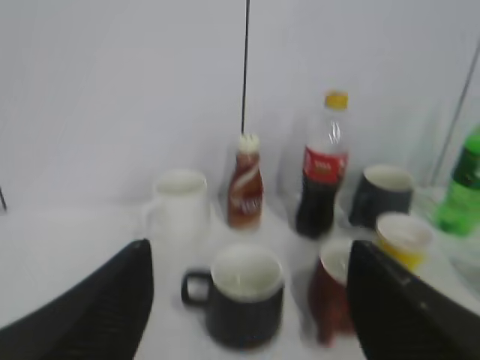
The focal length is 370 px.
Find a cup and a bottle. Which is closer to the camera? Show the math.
Cup: pixel (242, 304), depth ~ 37.4 cm
Bottle: pixel (325, 157), depth ~ 51.2 cm
Comparison: 37.4 < 51.2
Closer: cup
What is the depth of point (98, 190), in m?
0.636
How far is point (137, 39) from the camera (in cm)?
53.3
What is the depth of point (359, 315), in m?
0.107
